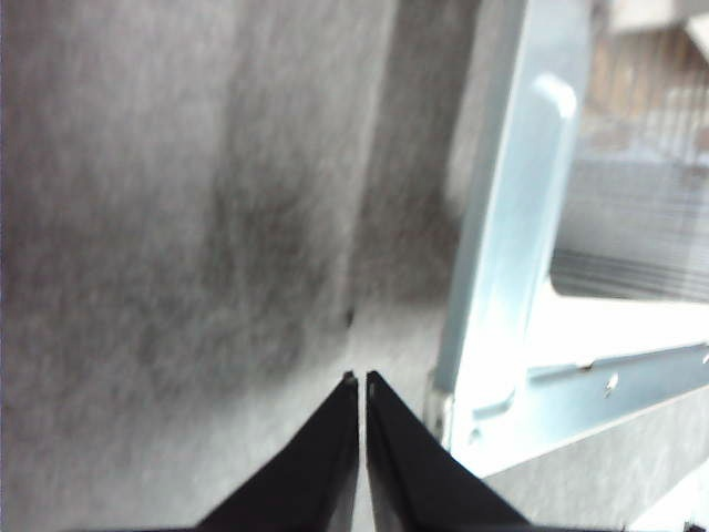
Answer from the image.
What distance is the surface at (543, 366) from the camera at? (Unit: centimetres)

13.5

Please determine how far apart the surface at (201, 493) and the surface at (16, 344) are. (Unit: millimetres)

56

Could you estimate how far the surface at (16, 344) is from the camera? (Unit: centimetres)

9.0

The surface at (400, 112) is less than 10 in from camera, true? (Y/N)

Y

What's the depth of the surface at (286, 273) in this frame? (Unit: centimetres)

12.6

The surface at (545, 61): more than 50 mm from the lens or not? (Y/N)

Y

